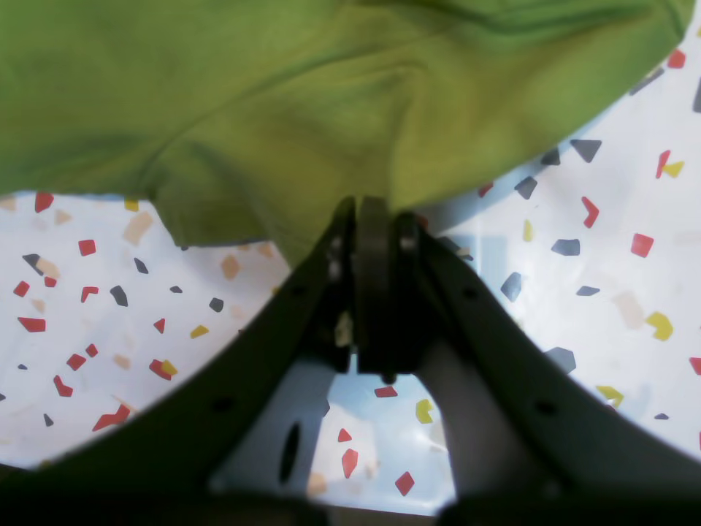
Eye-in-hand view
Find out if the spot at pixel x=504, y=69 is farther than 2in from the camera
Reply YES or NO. YES
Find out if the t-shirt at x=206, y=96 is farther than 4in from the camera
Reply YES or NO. YES
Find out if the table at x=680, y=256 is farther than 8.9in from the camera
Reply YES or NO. NO
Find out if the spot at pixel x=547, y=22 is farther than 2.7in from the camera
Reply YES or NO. YES
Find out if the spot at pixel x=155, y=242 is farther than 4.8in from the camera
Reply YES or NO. YES
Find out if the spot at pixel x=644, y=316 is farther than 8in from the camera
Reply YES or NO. NO
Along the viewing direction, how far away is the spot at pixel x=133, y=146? Roughly 6.1in.
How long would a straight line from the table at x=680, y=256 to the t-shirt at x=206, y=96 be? Just about 7.3in.
